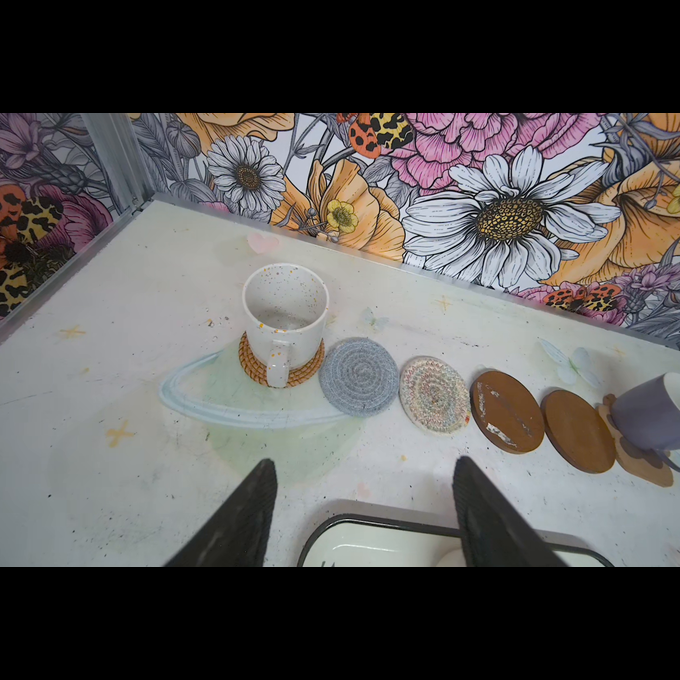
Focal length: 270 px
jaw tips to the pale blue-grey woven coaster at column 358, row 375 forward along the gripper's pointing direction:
23 cm
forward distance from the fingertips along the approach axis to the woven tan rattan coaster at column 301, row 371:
22 cm
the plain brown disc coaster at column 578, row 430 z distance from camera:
40 cm
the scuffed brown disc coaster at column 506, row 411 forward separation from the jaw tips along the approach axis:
22 cm
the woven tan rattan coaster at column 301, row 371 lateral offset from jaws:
8 cm to the left
